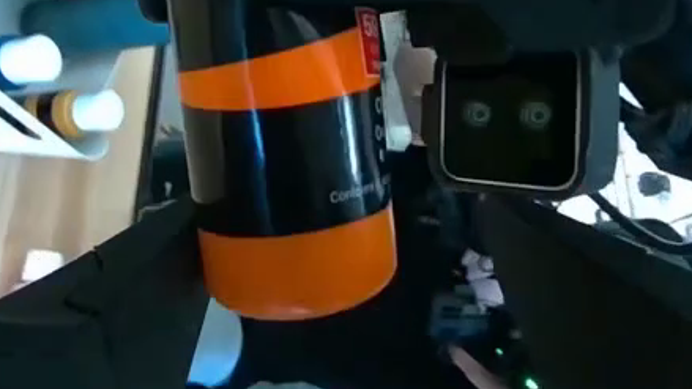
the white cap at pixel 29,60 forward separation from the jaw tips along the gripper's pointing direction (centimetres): 18.8
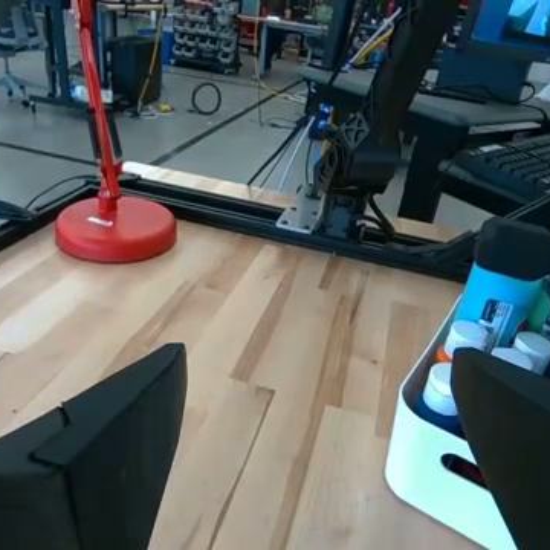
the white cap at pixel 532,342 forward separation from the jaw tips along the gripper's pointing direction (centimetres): 20.5
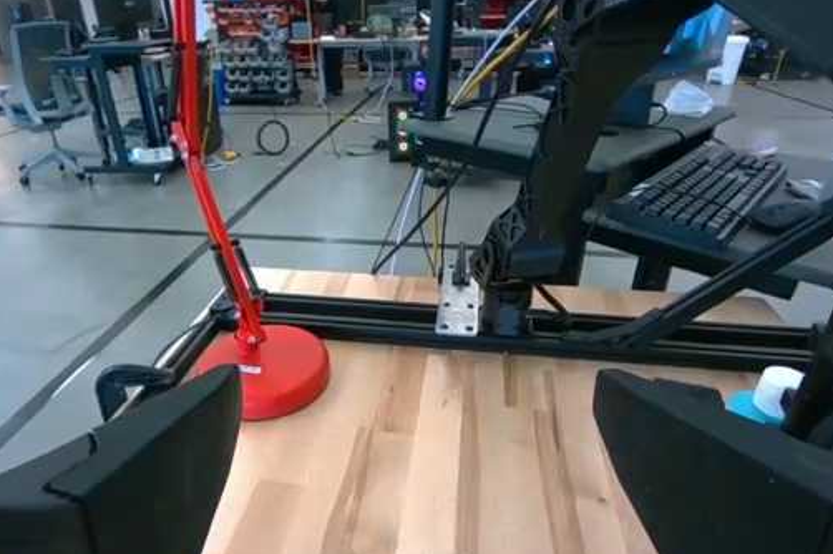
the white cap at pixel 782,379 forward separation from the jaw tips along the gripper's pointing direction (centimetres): 19.5
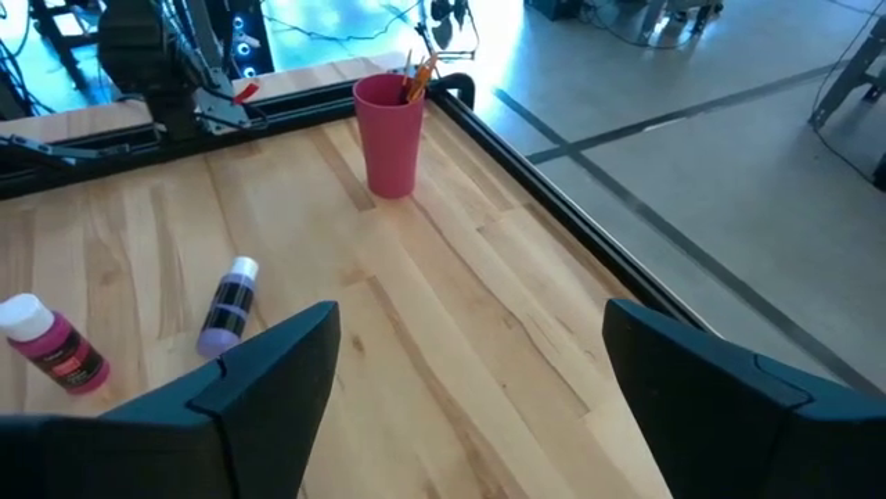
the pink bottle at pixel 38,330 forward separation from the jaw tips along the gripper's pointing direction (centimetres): 17.9
